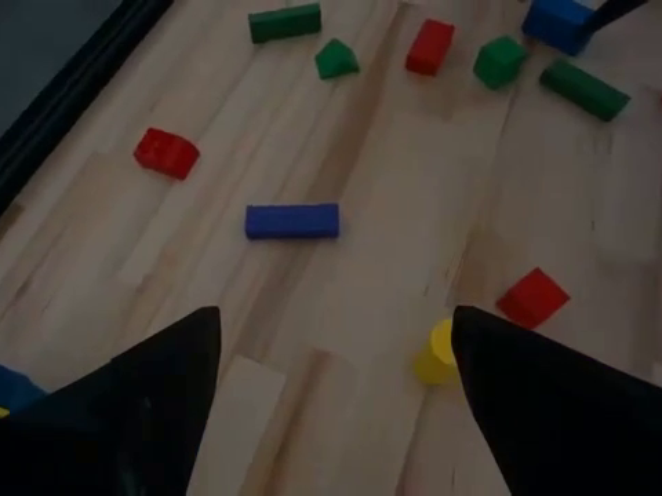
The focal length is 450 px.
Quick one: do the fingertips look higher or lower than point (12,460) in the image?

higher

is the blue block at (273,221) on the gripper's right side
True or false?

false

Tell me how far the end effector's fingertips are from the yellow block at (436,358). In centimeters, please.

17.7 cm

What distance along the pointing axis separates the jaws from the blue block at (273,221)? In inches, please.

9.8 in

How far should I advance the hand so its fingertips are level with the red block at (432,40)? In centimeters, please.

38.9 cm

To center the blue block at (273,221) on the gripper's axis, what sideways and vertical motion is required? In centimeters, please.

3.2 cm to the left, then 4.4 cm down

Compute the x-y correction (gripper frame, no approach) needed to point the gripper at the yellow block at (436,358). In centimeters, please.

7.1 cm to the right, then 9.5 cm down

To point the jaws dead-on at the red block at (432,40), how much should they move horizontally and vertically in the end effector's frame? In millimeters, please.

120 mm to the right, then 102 mm up

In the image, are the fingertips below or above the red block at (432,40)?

below

